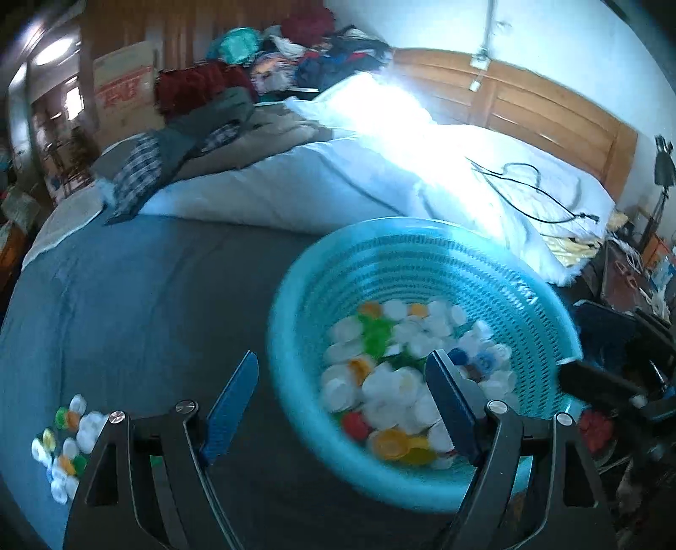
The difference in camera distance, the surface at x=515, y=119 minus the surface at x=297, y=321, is 529 mm.
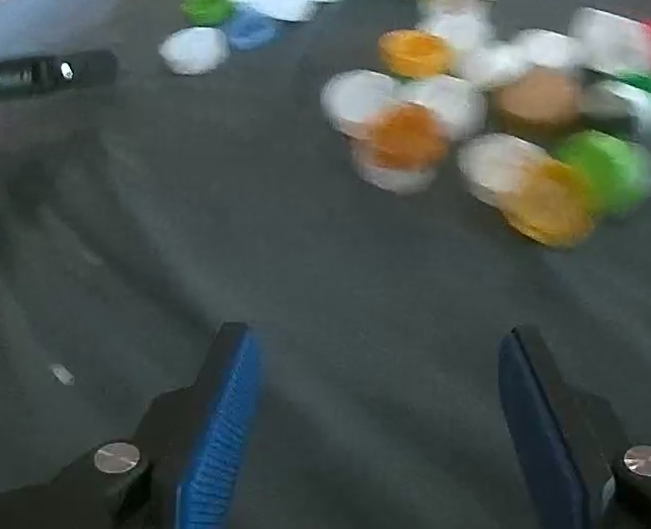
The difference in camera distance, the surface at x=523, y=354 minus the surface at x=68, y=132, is -216 mm.
